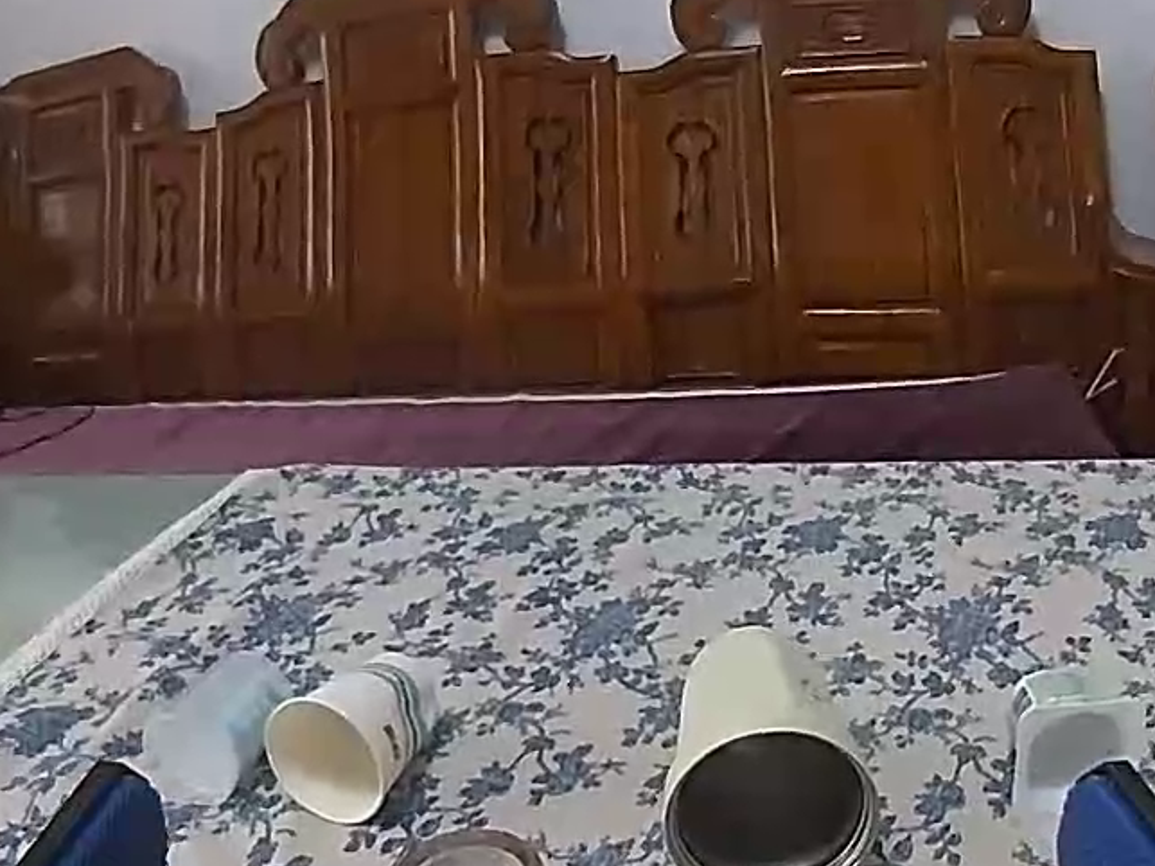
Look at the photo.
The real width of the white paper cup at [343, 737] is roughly 6.2 centimeters.
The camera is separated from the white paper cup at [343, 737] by 52.4 centimeters.
